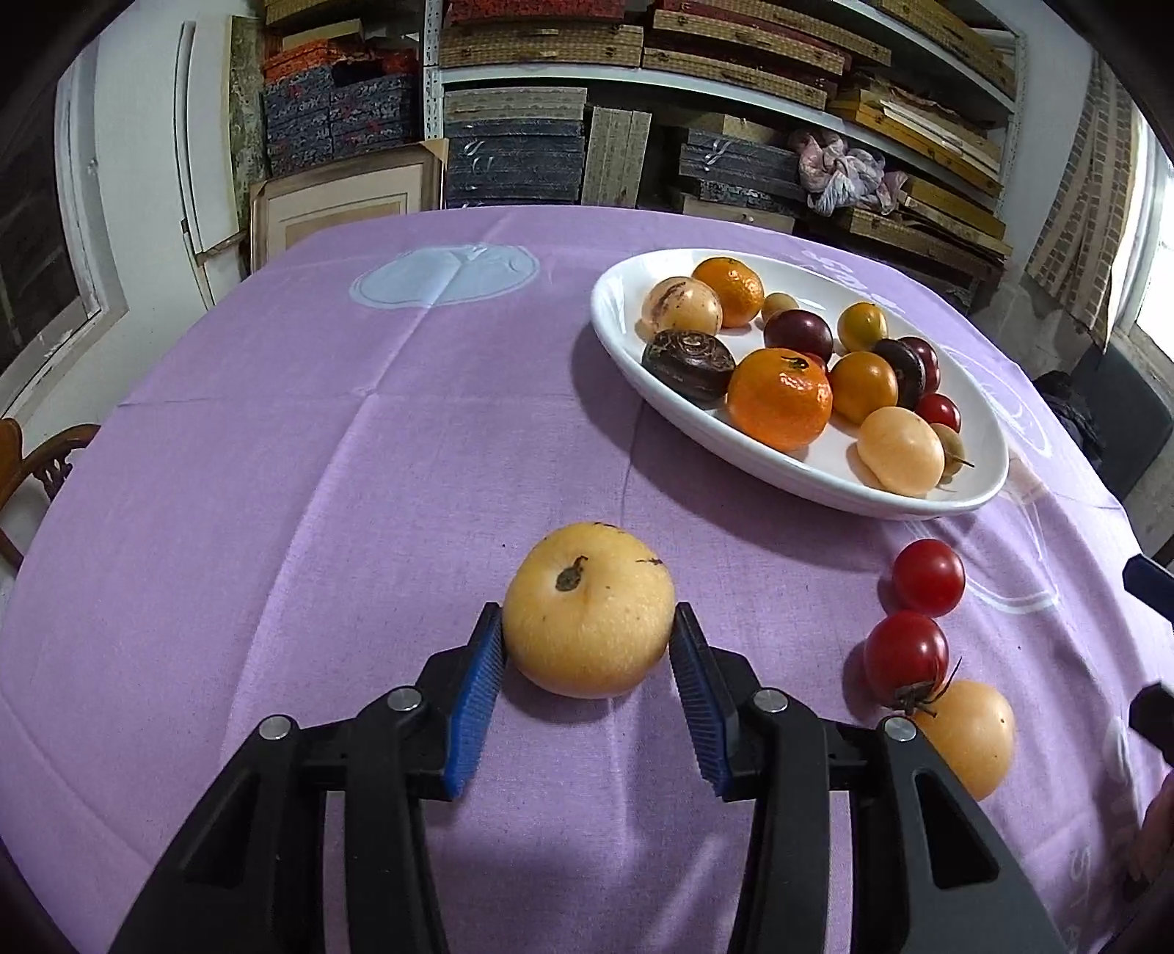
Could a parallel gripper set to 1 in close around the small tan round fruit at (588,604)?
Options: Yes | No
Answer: No
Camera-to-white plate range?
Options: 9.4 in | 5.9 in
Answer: 9.4 in
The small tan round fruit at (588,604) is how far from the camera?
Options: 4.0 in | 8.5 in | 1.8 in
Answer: 4.0 in
